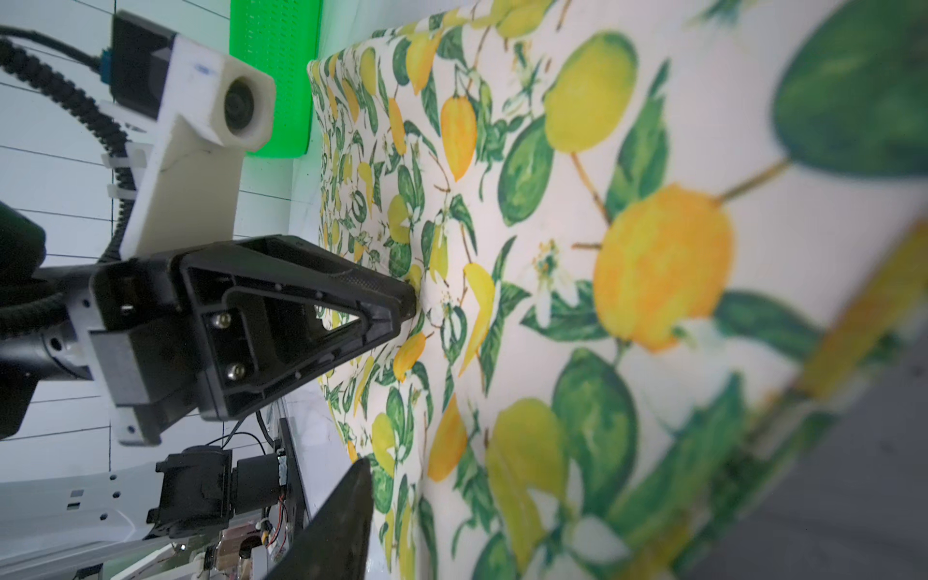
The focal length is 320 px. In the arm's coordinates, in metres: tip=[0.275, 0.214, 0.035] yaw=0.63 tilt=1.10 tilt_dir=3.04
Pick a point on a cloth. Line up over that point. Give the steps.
Cloth: pixel (636, 184)
Going straight down, the gripper lands at: (474, 465)
Gap right in the image: about 0.058 m
Gap up in the image: about 0.062 m
Image right, in the arm's axes = (cos(yaw), sin(yaw)) = (cos(0.63), sin(0.63)) = (0.808, 0.589)
Image up, in the arm's axes = (-sin(yaw), cos(yaw)) = (-0.589, 0.808)
Move = gap right * image right + gap up * image up = 0.058 * (0.808, 0.589) + 0.062 * (-0.589, 0.808) = (0.010, 0.084) m
Target = tip + move = (0.275, 0.214) + (0.010, 0.084) = (0.285, 0.298) m
Distance to move = sqrt(0.010^2 + 0.084^2) = 0.085 m
Lined up to begin with (within 0.02 m)? 0.085 >= 0.02, so no
